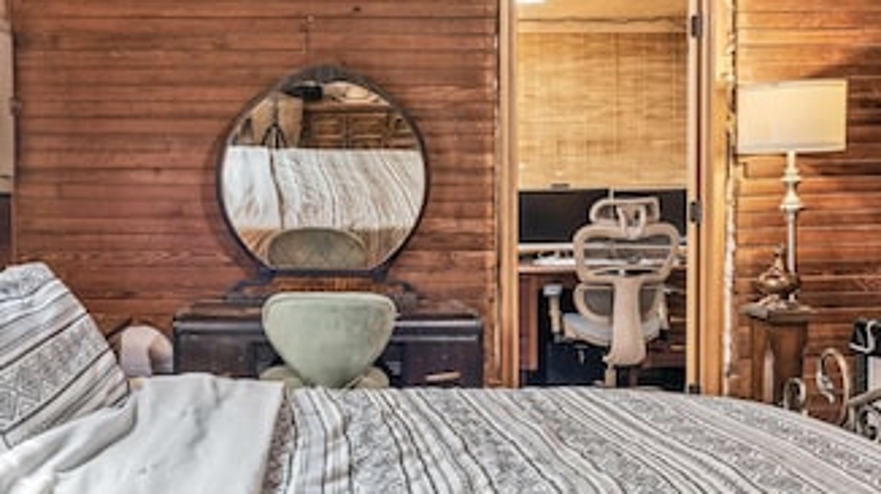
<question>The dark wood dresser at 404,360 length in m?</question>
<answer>1.11 meters</answer>
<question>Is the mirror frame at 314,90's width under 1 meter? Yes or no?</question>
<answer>yes</answer>
